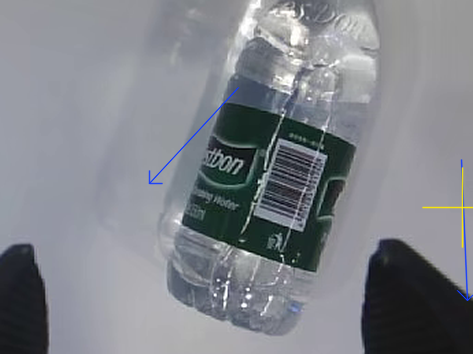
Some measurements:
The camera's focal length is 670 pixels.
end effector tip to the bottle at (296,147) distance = 5.6 inches
